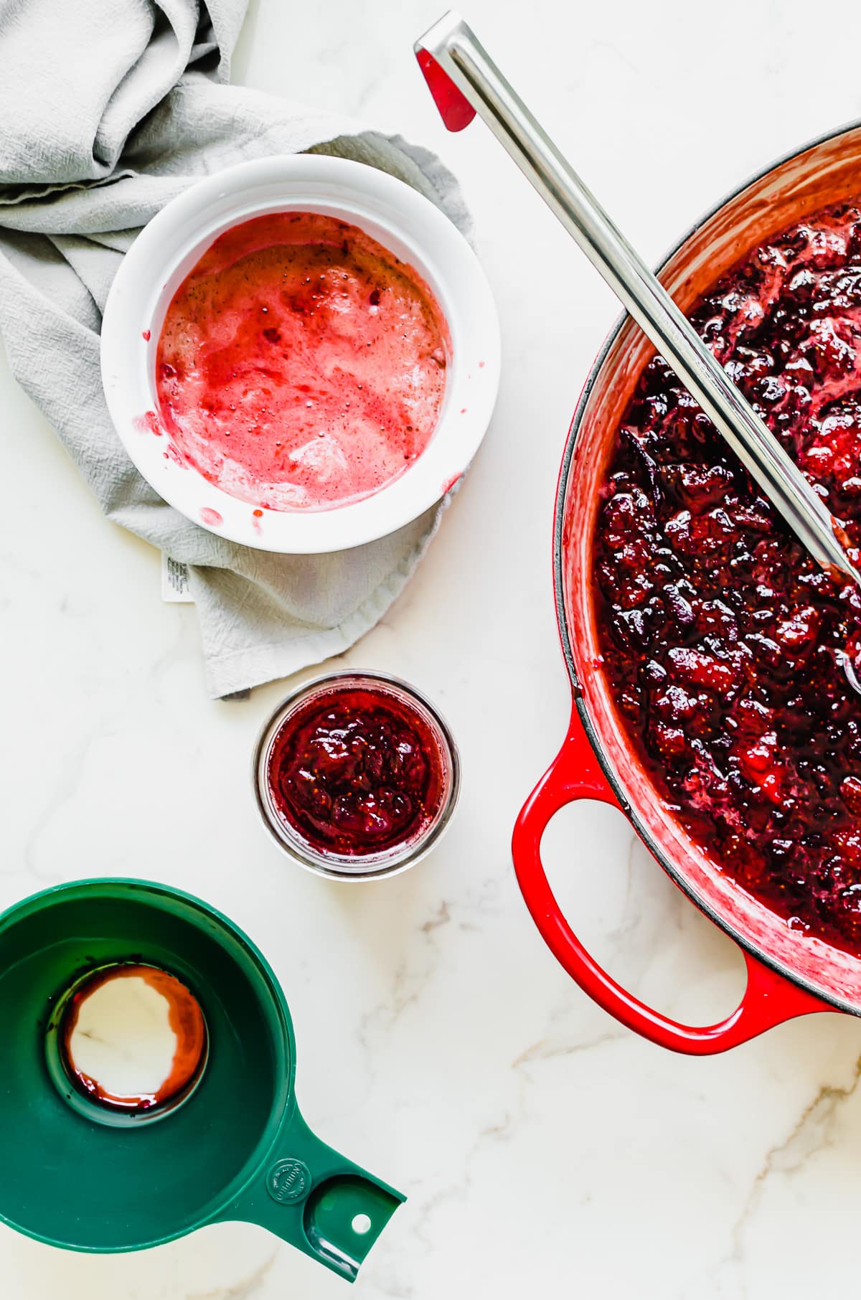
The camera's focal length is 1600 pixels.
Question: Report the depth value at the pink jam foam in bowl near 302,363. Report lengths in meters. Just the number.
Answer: 0.56

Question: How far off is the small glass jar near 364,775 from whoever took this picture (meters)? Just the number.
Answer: 0.56

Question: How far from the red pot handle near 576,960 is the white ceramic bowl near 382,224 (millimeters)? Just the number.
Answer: 256

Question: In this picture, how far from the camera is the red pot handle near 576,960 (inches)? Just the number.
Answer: 20

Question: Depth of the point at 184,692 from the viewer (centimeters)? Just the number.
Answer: 58

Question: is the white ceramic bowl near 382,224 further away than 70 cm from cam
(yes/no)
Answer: No

